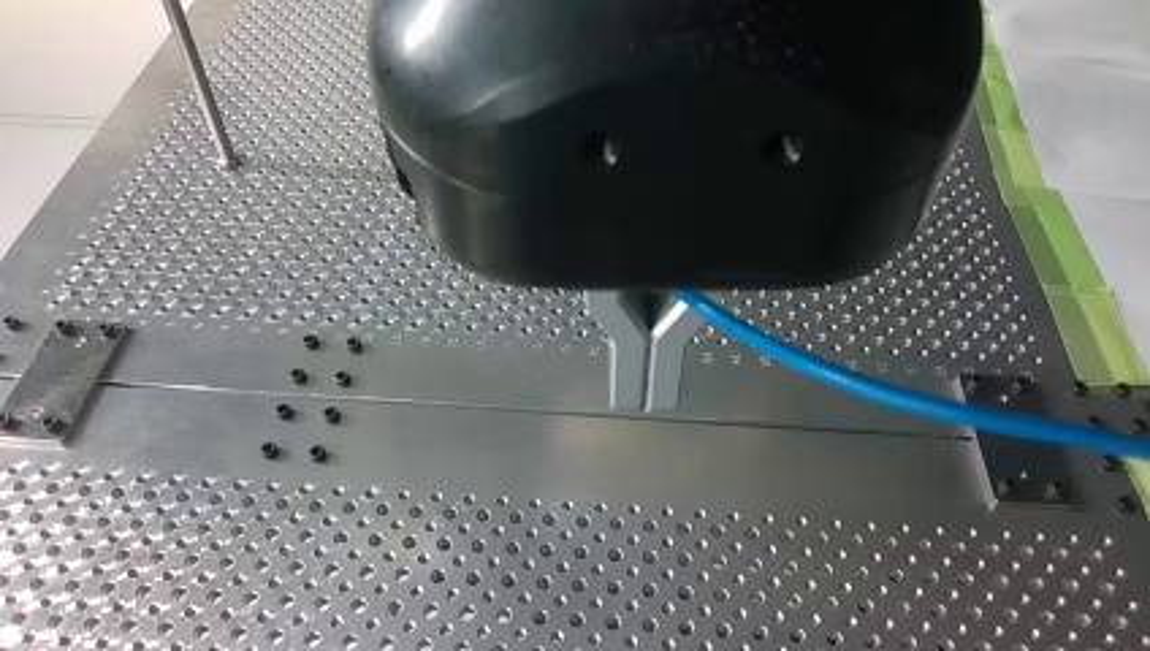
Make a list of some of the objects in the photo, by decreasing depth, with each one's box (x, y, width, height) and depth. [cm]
- metal rod: [163, 0, 76, 171]; 69.8 cm
- metal bracket plate: [0, 320, 130, 125]; 53.4 cm

